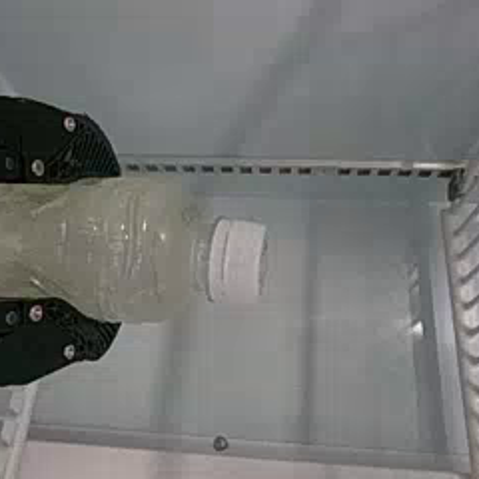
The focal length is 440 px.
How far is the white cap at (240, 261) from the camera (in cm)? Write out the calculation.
Physical size ≈ 1.7 cm
Endpoints: (210, 259), (262, 263)
Size in the image = √((262 − 210)² + (263 − 259)²) = 52 px
Distance = focal length × physical size ÷ size in the image = 440 × 1.7 ÷ 52 = 14.4 cm
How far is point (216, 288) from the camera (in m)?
0.148
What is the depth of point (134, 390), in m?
0.297
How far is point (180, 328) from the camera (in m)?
0.313
